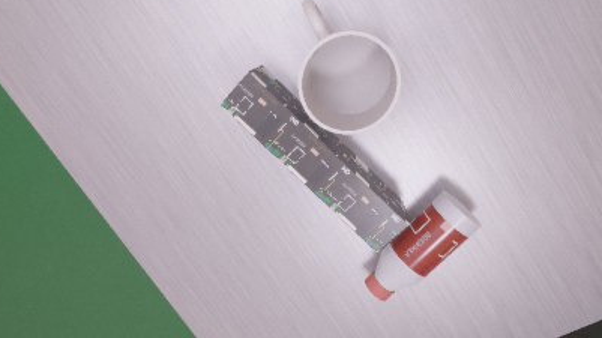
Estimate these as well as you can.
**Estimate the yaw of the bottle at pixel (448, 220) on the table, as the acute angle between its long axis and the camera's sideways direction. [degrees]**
~51 deg

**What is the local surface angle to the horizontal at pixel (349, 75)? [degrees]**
~0 deg

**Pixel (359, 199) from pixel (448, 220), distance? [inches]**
~3.5 inches

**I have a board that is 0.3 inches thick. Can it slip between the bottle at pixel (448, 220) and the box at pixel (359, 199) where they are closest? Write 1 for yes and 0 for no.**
1

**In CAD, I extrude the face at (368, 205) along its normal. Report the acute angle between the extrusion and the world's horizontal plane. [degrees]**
~90 deg

